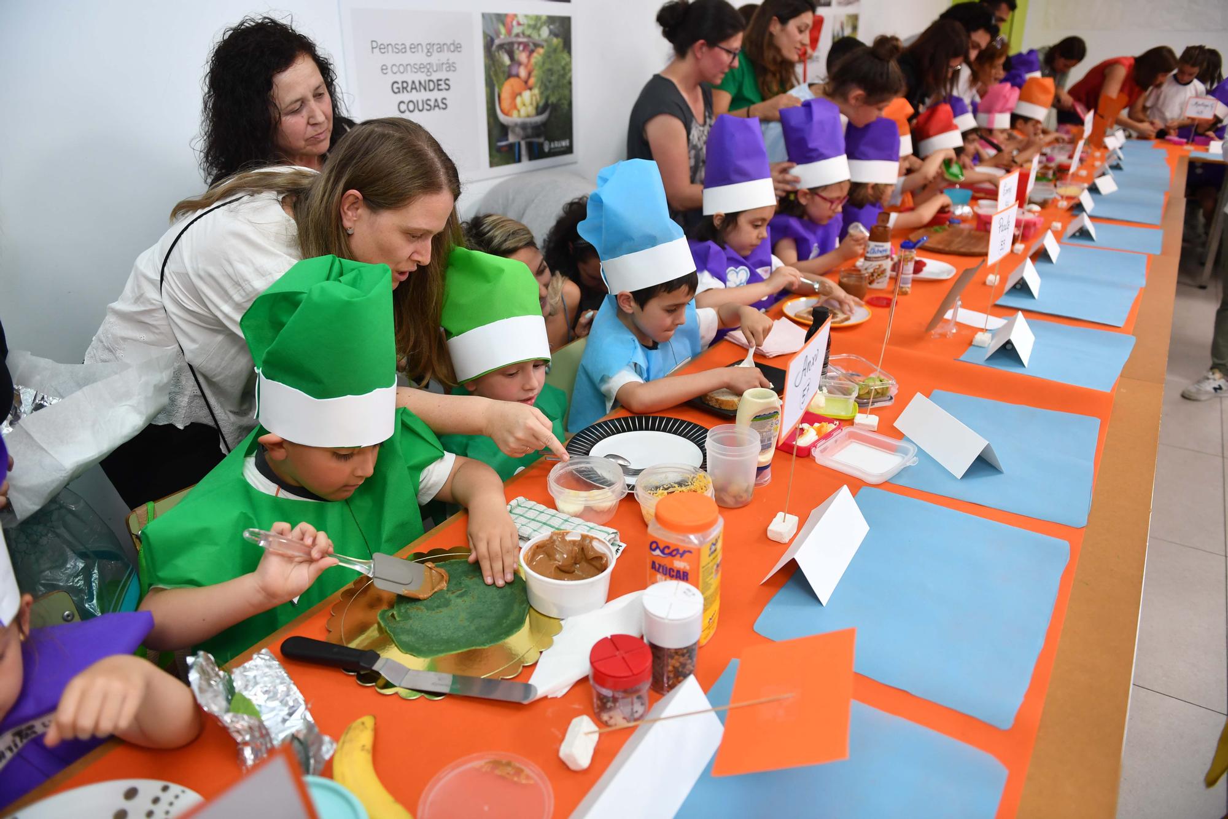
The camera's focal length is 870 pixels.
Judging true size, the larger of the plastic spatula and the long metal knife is the long metal knife.
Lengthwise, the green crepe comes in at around 181 millimeters.
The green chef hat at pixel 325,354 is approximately 182 millimeters in width.
